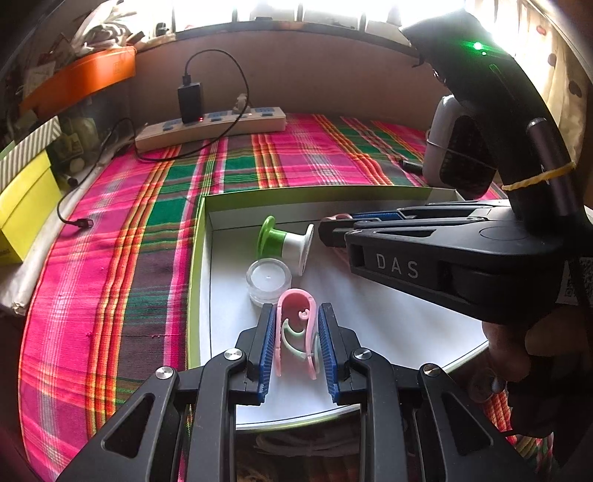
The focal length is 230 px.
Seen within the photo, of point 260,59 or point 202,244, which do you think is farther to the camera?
point 260,59

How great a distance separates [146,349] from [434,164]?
1.115 feet

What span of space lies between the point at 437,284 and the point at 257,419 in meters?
0.106

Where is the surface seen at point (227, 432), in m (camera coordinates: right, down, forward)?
(-0.019, 0.048, 0.045)

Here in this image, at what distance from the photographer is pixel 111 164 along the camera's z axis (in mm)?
270

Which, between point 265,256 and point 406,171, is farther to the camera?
point 406,171

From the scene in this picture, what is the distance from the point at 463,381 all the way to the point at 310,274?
0.138 meters

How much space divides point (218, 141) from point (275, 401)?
1.094 feet

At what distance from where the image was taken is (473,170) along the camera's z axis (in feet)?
0.708

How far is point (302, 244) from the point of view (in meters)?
0.138

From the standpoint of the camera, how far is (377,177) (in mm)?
257

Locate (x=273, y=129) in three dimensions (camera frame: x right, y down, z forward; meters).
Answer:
(-0.036, -0.196, 0.329)

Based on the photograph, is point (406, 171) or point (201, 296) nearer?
point (201, 296)

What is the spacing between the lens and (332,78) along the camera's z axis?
390mm

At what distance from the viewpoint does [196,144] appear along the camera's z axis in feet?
0.966

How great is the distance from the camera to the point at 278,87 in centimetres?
39.6

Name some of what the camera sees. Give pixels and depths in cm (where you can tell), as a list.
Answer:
- pink clip (297, 326): 11.7 cm
- small clear jar (269, 280)
- green-capped spool (285, 239): 14.2 cm

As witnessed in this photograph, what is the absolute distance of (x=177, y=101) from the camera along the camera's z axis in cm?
36.8
